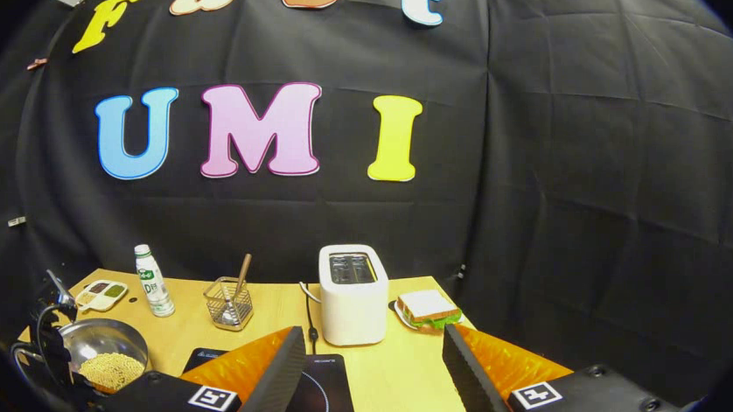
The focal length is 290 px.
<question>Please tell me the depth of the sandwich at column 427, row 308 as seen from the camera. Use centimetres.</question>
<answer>About 55.1 centimetres.</answer>
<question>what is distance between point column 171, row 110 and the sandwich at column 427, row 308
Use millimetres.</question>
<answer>About 964 millimetres.</answer>
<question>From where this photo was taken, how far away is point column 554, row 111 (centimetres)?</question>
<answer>About 70.5 centimetres.</answer>
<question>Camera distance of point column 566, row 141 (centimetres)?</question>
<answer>About 67.9 centimetres.</answer>
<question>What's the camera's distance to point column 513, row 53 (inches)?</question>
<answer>About 31.8 inches.</answer>
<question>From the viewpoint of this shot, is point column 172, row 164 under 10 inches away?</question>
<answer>No.</answer>
